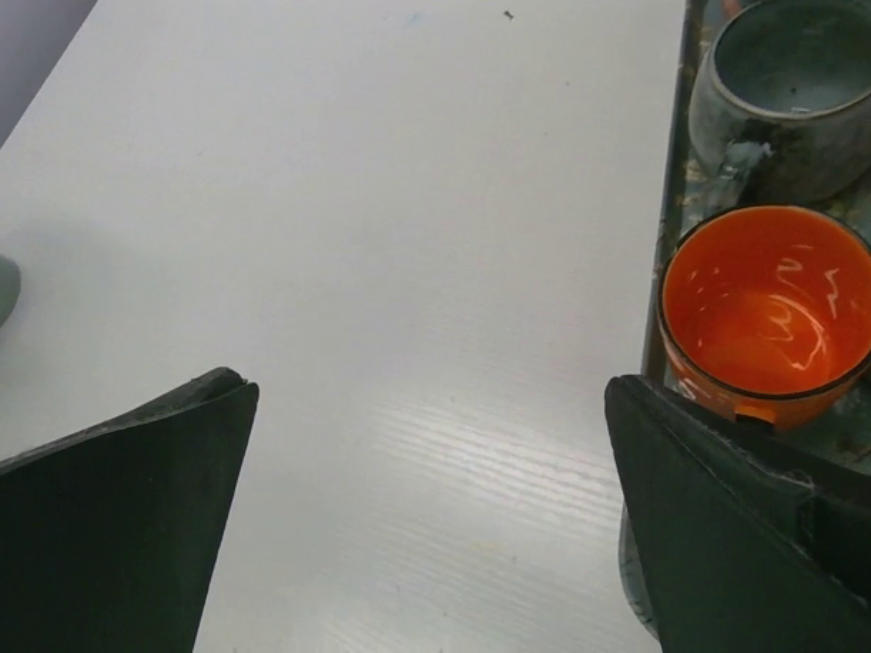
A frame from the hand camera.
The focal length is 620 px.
Q: Could a small rightward step, from the camera's view, help line the gripper up with the grey mug at [797, 83]?
A: yes
Q: To get farther from the orange mug at [773, 275], which way should the gripper slide sideways in the camera's view, right or left?
A: left
Q: Should the camera pan left to bring the orange mug at [773, 275] to the centre of the shot?
A: no
Q: To approach the grey mug at [797, 83] from its side facing toward the gripper, should you come in from the right or left, in the camera's view?
A: left
Q: If this photo were rotated 180 degrees, which would then sit nearer the top edge, the grey mug at [797, 83] or the orange mug at [773, 275]?
A: the orange mug
